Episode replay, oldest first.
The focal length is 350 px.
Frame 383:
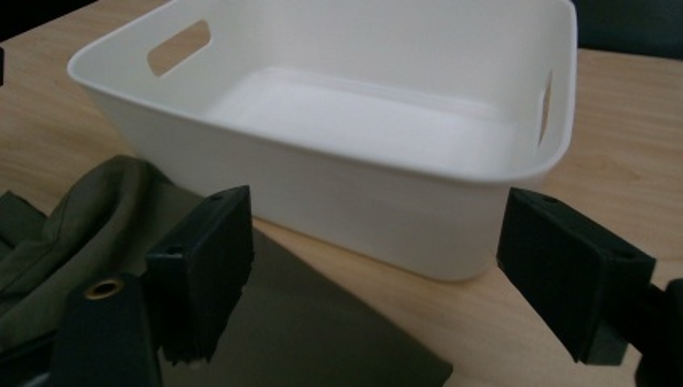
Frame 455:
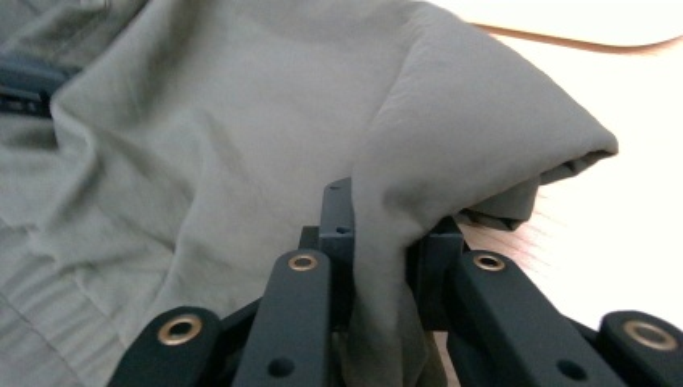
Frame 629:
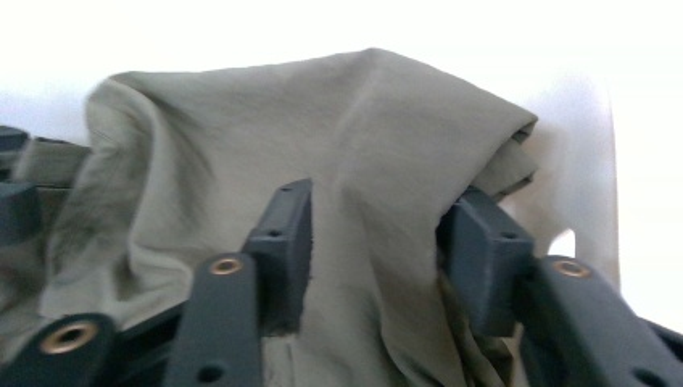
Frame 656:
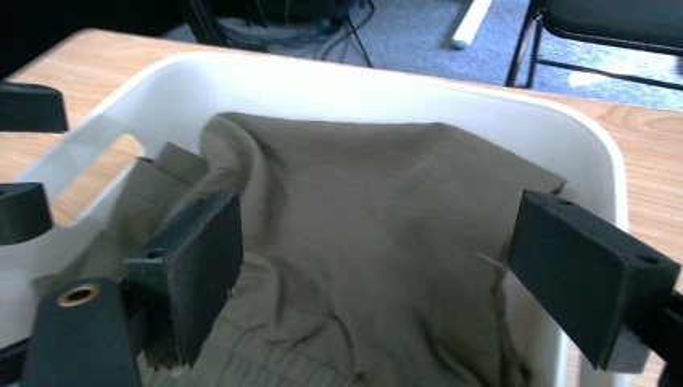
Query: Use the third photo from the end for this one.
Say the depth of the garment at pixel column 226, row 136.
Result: 146 millimeters
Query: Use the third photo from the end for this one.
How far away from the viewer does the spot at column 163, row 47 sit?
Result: 154 millimeters
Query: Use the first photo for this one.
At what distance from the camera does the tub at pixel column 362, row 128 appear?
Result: 298 millimeters
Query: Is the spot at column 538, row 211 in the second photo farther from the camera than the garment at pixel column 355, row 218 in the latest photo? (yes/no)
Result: no
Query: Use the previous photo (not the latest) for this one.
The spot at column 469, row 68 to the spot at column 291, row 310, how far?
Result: 198 millimeters
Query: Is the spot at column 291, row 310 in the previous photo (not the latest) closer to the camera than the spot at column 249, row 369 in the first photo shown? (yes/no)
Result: yes
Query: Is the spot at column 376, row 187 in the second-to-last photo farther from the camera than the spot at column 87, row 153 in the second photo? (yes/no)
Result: no
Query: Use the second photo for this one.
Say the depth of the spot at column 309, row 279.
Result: 66 millimeters
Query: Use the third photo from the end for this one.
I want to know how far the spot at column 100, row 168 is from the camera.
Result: 143 millimeters
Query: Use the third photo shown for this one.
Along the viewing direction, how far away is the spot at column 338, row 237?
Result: 156 millimeters
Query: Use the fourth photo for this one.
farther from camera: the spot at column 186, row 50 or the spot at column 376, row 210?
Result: the spot at column 186, row 50
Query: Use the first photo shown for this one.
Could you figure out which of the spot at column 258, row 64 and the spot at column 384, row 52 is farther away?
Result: the spot at column 258, row 64
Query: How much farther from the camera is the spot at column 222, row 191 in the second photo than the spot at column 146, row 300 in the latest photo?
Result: 63 millimeters
